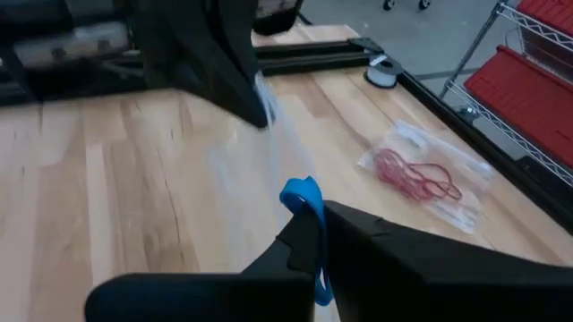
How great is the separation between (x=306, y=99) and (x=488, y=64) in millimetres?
1185

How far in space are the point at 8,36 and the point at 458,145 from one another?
1.734ft

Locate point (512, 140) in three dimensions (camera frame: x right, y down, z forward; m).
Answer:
(0.914, -0.091, 1.171)

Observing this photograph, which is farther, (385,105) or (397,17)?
(397,17)

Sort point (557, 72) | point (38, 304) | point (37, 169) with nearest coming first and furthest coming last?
point (38, 304)
point (37, 169)
point (557, 72)

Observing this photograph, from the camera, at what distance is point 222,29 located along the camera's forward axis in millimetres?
162

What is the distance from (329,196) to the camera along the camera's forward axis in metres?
0.356

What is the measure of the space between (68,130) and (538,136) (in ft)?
4.721

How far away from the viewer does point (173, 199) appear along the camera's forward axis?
1.042 feet

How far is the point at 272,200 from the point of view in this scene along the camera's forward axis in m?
0.337

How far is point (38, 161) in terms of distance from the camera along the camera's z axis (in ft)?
1.051

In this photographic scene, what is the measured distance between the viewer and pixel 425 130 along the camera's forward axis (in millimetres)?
484

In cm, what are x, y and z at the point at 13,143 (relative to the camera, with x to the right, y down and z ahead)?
(-31.6, -2.3, 33.1)

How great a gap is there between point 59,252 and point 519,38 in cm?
154.0

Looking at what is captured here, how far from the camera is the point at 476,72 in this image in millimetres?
1287

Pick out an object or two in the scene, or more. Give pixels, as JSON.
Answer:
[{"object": "blue rubber band", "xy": [305, 199]}]

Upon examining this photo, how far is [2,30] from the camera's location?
0.416 ft

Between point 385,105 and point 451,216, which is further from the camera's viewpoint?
point 385,105
